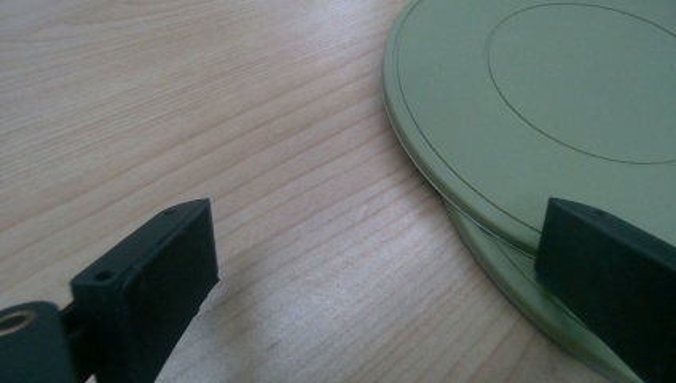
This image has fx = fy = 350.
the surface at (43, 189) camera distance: 0.126 metres
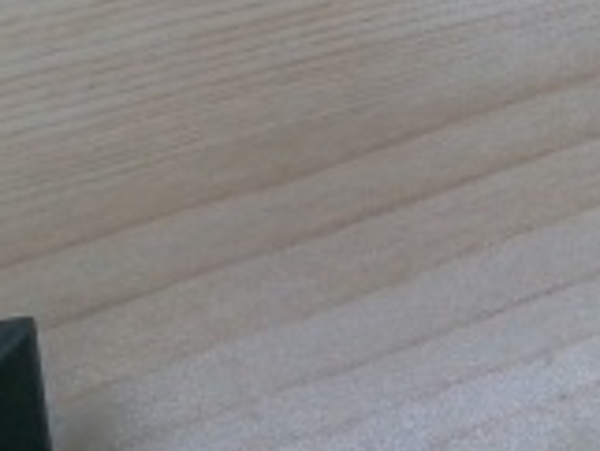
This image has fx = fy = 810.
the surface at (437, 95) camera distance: 0.127 metres
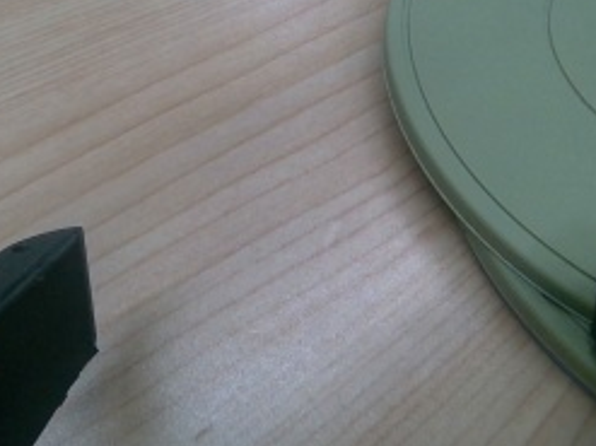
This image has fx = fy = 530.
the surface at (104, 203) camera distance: 0.125 metres
